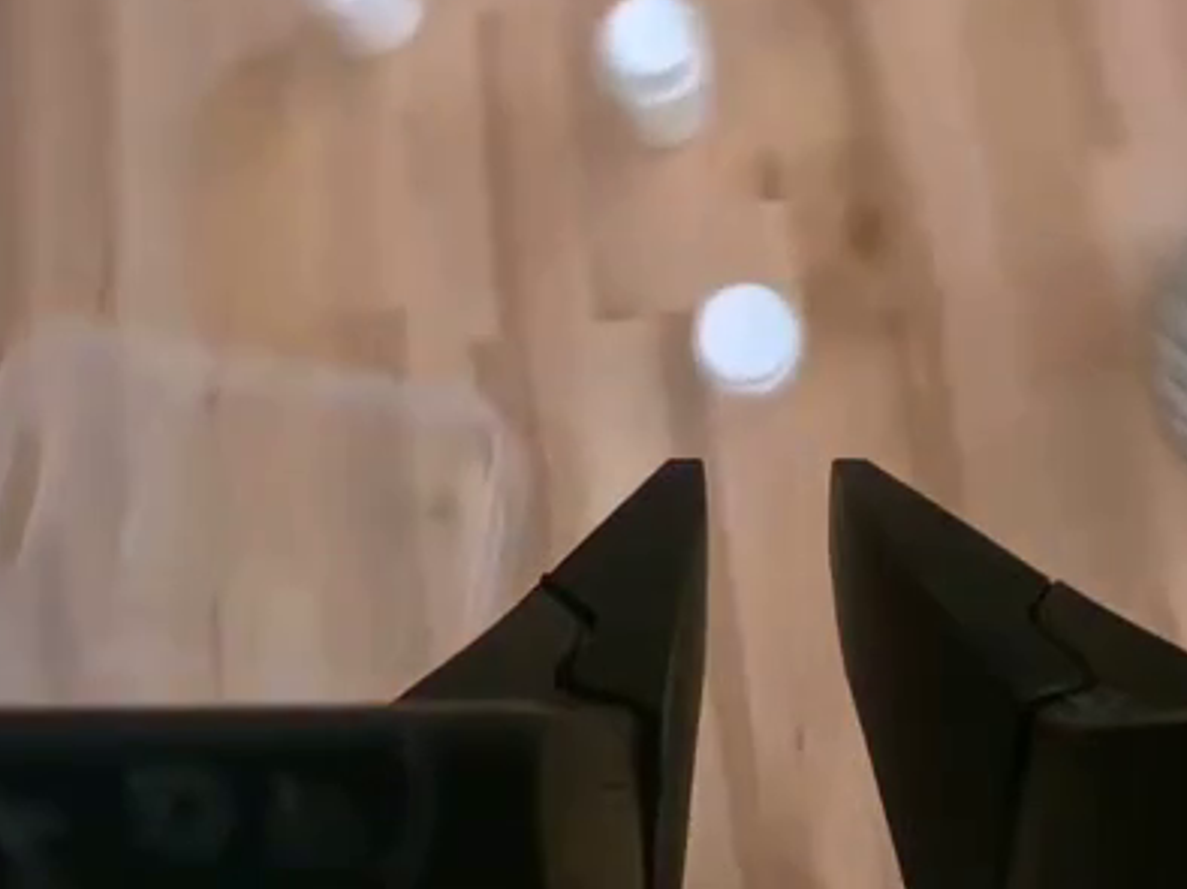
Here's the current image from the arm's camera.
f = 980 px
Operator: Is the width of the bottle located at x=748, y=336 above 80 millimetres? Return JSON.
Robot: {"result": false}
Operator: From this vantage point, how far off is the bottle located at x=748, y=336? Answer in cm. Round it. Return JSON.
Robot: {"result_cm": 40}
